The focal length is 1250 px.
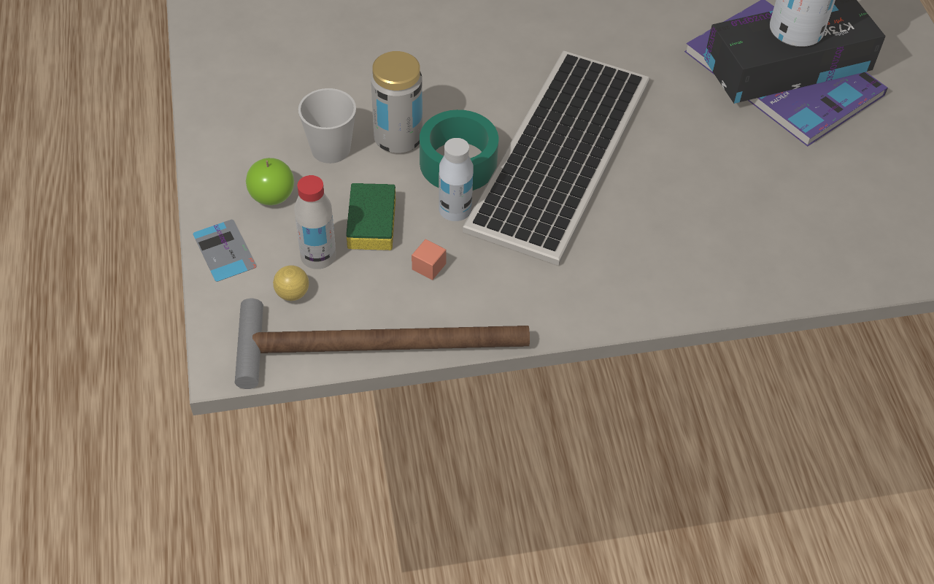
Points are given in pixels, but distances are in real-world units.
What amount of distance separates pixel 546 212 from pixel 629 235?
110 millimetres

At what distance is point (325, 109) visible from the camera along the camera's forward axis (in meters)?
1.64

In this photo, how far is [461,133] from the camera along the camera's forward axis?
165.9 centimetres

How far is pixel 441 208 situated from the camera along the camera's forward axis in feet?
5.19

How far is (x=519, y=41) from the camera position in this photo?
179.5cm

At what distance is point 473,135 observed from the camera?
1.65 m

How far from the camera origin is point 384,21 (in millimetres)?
1814

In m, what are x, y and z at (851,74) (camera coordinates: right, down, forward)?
(0.539, -0.304, 1.744)

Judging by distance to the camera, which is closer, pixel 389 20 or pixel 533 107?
pixel 533 107

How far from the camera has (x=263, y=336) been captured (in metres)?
1.44

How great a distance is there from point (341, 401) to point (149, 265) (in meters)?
0.54

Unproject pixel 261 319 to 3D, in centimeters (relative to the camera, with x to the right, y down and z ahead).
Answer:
(-24.2, 3.2, 147.0)

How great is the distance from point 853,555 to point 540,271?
1070mm

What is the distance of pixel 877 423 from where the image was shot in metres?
2.43

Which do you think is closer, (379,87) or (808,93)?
(379,87)

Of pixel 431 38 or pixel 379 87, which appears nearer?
pixel 379 87

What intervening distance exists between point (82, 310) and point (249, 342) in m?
1.23
